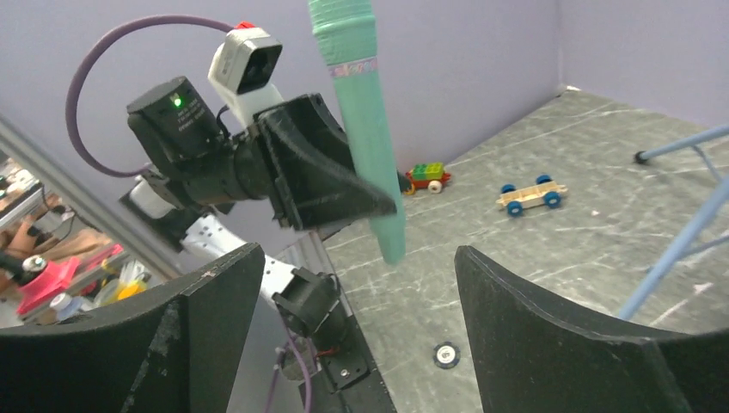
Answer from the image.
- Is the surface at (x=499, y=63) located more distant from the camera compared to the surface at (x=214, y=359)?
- yes
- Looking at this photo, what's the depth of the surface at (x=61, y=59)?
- 555 millimeters
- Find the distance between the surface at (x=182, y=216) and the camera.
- 571 millimeters
